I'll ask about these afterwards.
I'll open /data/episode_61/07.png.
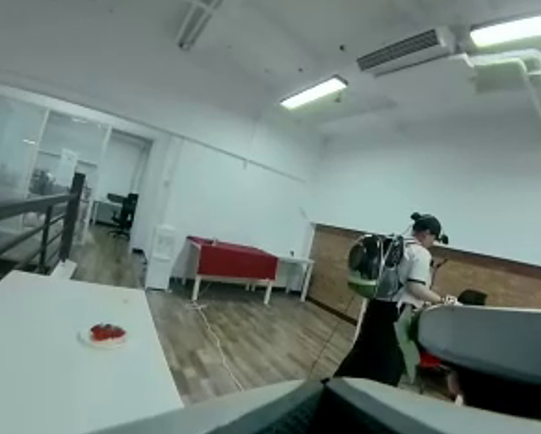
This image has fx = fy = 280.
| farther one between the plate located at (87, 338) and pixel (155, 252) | pixel (155, 252) |
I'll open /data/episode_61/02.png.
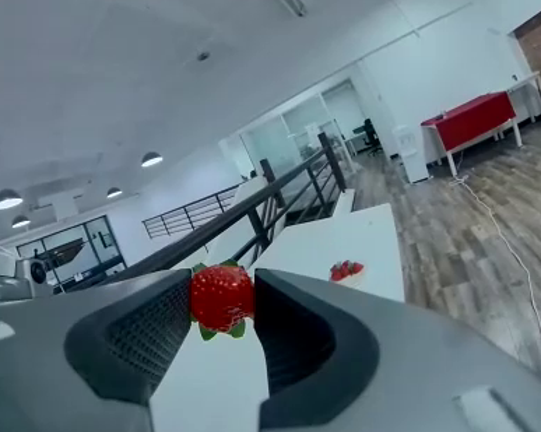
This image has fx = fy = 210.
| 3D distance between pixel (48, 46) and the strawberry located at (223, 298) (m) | 3.52 |
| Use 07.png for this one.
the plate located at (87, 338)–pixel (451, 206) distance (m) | 3.48 |
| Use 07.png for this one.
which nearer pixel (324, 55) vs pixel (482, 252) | pixel (482, 252) |
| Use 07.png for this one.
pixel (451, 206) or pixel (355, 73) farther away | pixel (355, 73) |
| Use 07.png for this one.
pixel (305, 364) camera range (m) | 2.39 |
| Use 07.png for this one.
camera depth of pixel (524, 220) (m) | 2.13 |
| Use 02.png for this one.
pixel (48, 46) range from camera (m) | 1.12 |
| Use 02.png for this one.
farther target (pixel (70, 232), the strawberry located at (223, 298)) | pixel (70, 232) |
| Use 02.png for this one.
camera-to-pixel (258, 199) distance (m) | 1.34 |
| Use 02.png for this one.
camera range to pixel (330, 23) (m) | 2.75 |
